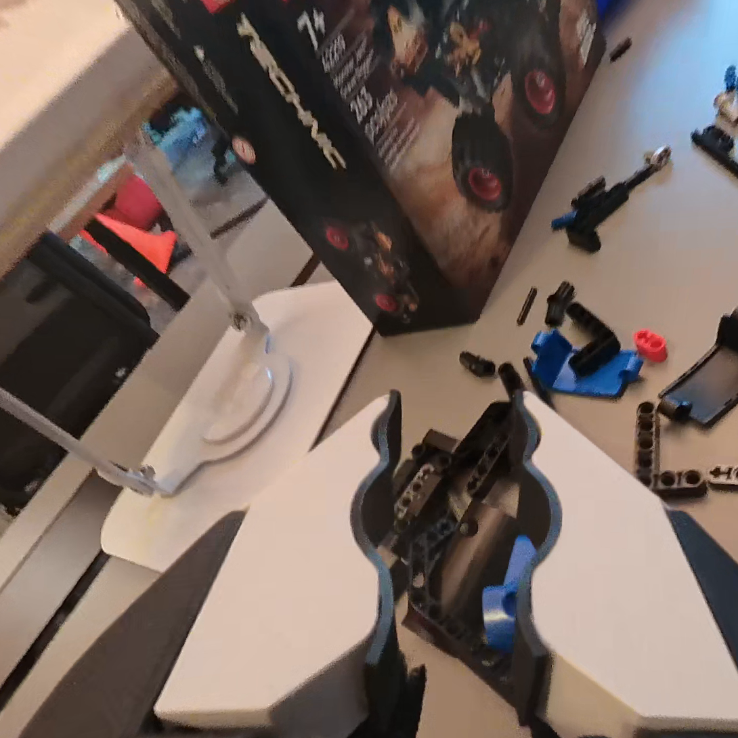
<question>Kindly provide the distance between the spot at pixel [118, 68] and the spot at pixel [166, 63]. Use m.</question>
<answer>0.042 m</answer>
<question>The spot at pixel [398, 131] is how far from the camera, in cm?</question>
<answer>The depth is 26.1 cm.</answer>
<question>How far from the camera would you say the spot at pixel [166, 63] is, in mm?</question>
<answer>It's about 263 mm away.</answer>
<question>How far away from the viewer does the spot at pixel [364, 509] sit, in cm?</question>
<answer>The spot at pixel [364, 509] sits about 9.5 cm away.</answer>
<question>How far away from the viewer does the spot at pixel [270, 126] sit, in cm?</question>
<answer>Approximately 26.0 cm.</answer>
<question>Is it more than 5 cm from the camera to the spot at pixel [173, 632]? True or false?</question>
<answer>True.</answer>
